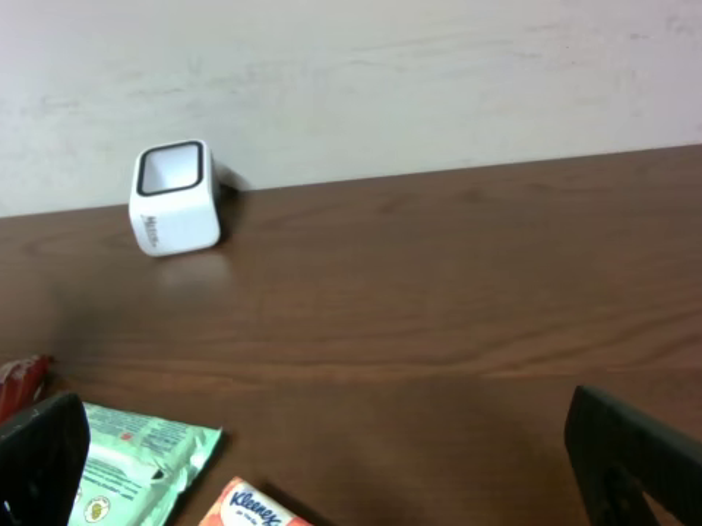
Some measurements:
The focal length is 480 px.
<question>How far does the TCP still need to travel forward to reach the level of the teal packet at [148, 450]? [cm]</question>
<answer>12.4cm</answer>
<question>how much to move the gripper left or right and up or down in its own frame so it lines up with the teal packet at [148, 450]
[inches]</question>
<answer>3.8in left and 5.3in down</answer>
